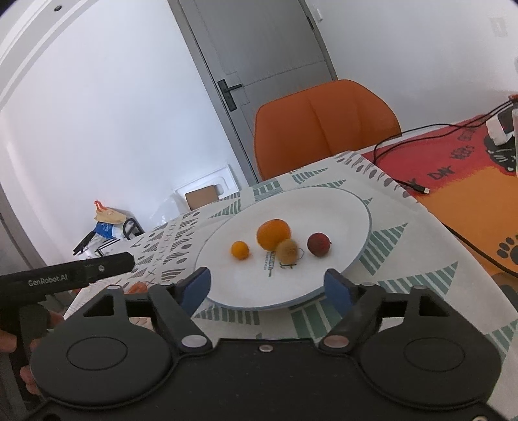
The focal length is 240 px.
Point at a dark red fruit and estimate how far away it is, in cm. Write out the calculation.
Position in the image: (319, 244)
Opposite edges: (309, 237), (328, 251)
Apparent span = √((328 - 309)² + (251 - 237)²) = 24 px
Real span ≈ 2.6 cm
Depth = focal length × real span / apparent span = 240 × 2.6 / 24 = 26.0 cm
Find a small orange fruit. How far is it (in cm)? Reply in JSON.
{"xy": [240, 250], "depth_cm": 30.4}
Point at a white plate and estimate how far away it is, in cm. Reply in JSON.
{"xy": [335, 212], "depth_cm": 28.9}
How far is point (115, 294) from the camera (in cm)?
7.5
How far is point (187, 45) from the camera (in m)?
1.308
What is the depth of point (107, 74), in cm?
131.7
